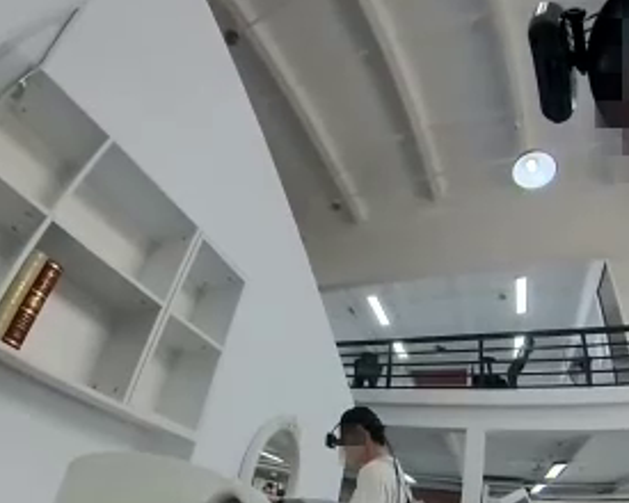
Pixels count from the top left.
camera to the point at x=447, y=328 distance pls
Looks like 6.14 m.
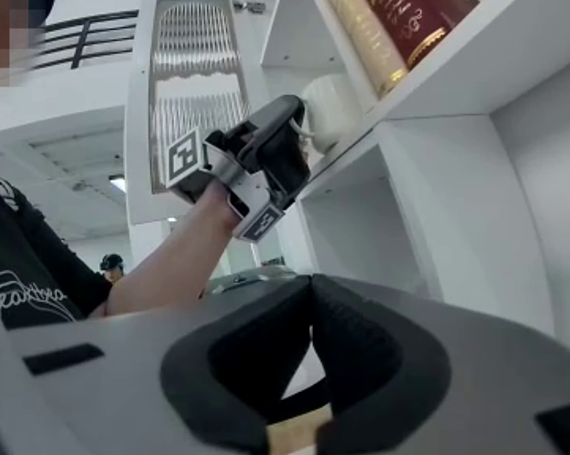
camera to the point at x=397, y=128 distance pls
Looks like 0.19 m.
